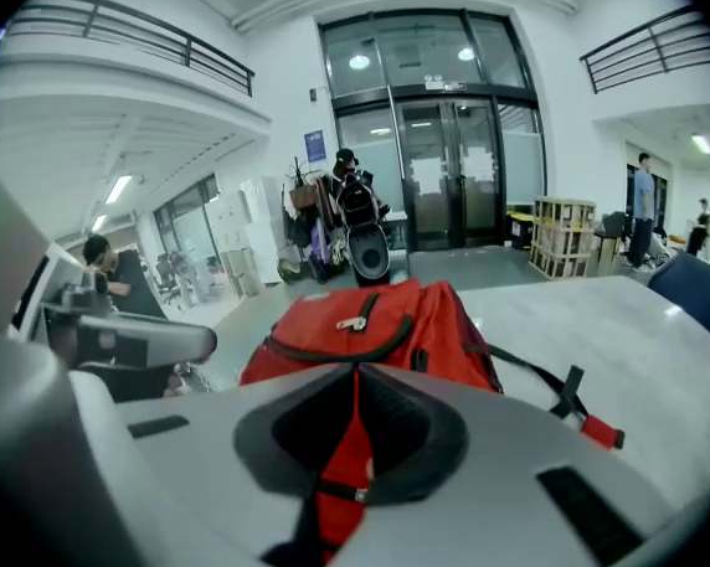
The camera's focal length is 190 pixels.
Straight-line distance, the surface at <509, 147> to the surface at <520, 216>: 115.8 centimetres.
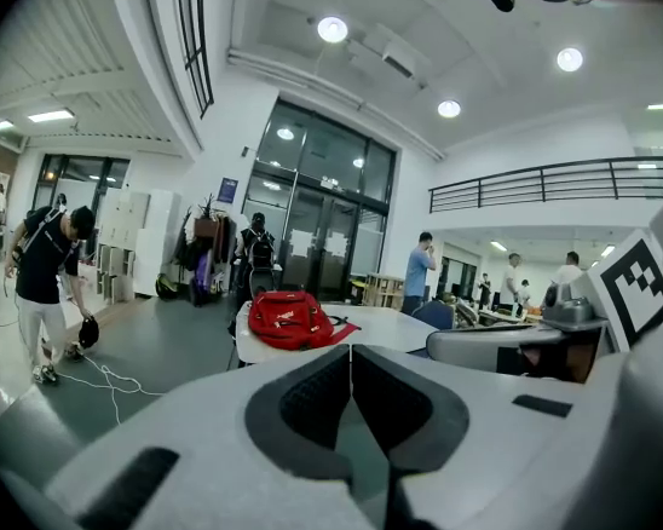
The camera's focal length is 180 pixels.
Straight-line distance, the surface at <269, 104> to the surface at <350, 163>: 233.3 centimetres.
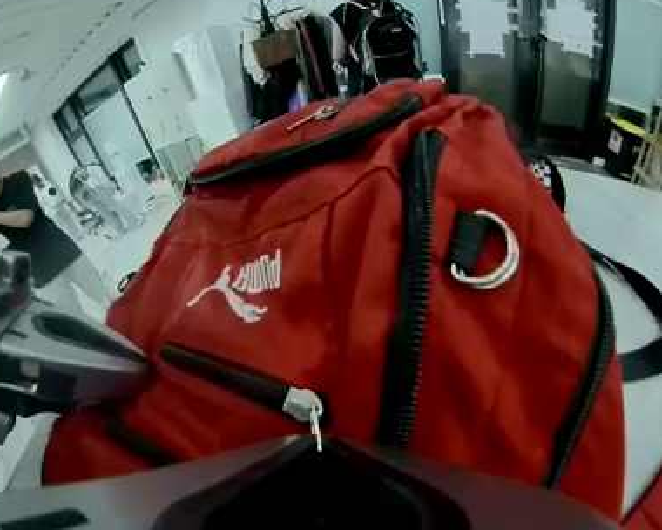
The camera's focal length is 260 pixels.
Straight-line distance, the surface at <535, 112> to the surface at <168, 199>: 467.6 centimetres.
